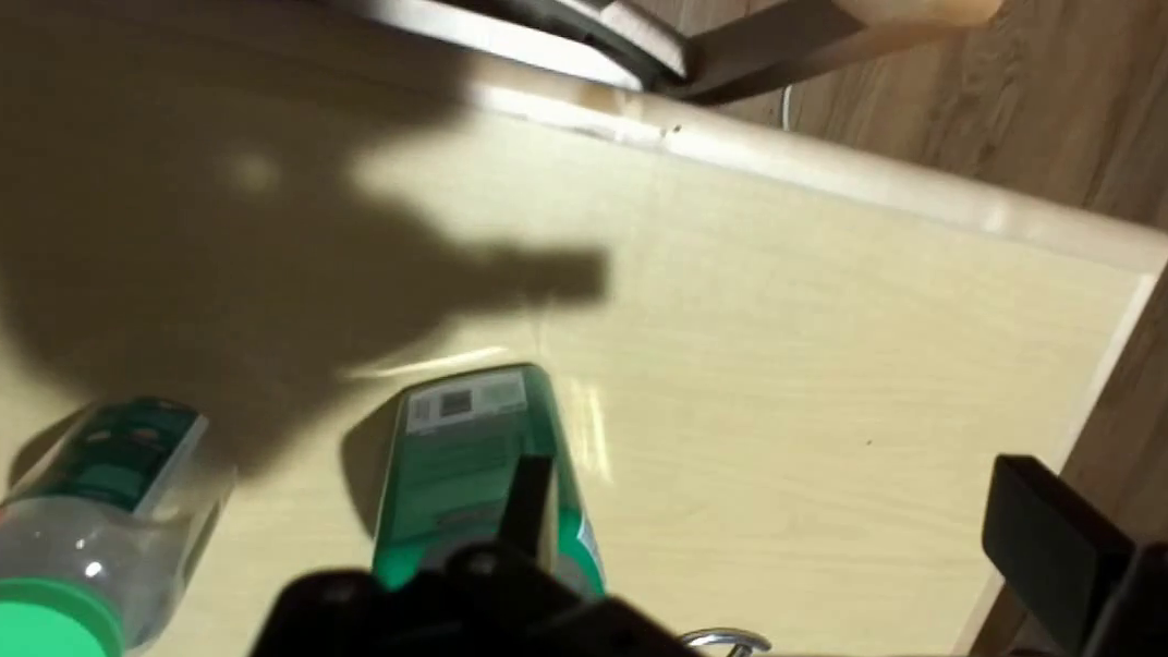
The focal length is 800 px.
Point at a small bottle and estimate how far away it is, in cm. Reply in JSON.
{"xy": [95, 544], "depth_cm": 30.4}
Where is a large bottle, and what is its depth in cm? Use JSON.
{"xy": [462, 446], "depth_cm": 36.1}
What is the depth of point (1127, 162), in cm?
130.6
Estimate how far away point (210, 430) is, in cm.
41.3
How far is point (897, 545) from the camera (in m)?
0.55
